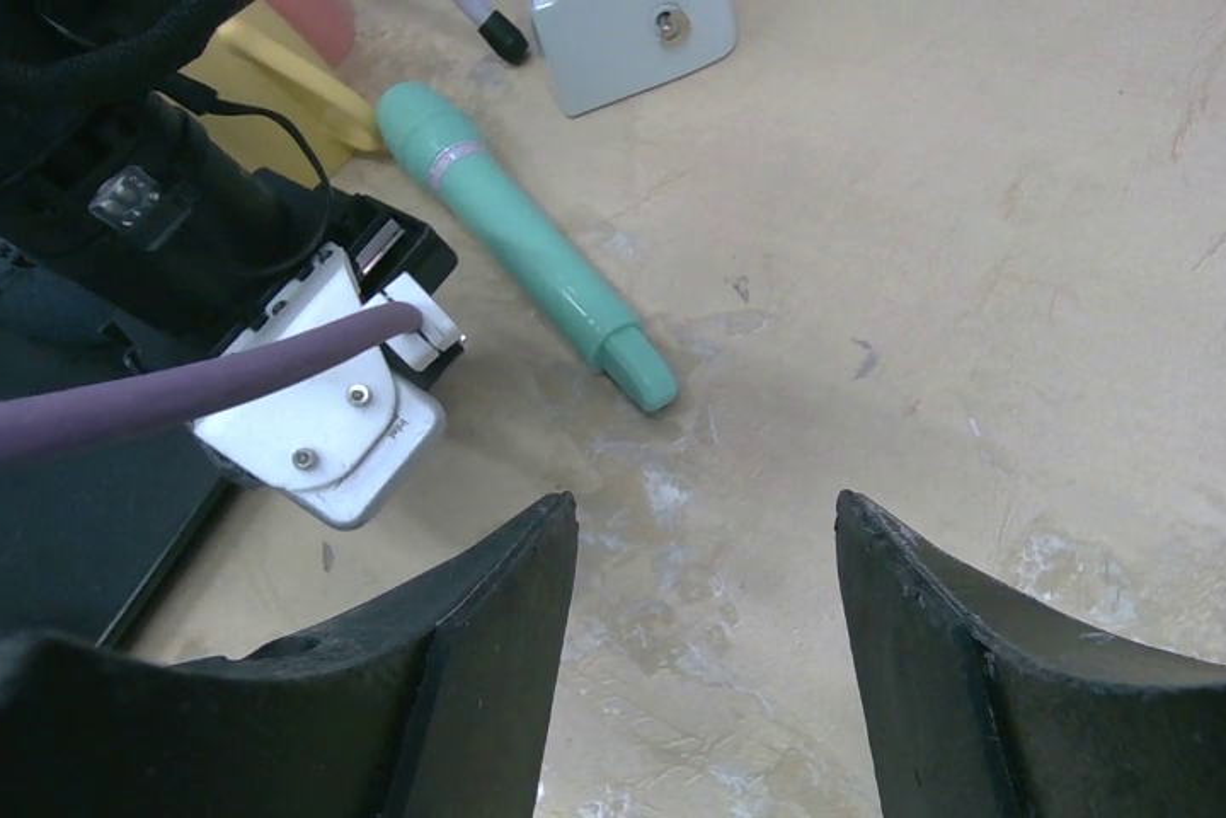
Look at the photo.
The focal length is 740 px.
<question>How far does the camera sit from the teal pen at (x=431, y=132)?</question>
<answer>37.5 centimetres.</answer>
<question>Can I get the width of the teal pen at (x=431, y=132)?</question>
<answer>3.1 centimetres.</answer>
